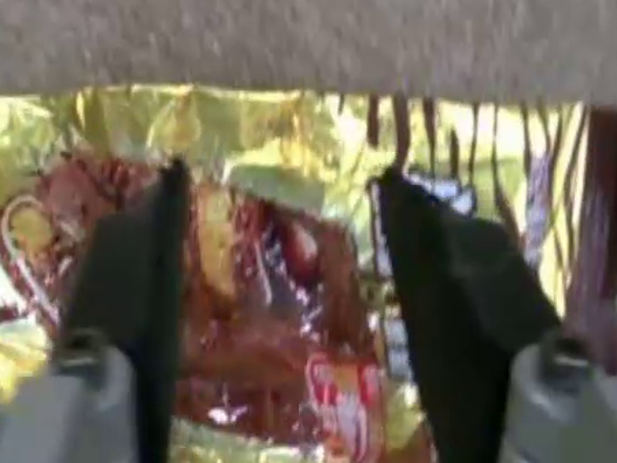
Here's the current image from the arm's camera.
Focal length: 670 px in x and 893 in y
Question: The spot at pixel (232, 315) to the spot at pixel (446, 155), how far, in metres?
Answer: about 0.060 m

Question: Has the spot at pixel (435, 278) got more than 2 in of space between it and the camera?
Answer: yep

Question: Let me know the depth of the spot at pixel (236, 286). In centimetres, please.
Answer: about 16.0 cm

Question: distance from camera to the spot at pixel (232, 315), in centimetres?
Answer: about 15.9 cm

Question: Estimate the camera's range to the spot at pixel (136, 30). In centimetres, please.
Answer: about 16.8 cm

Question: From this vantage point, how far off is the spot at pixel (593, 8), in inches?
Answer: about 7.9 in

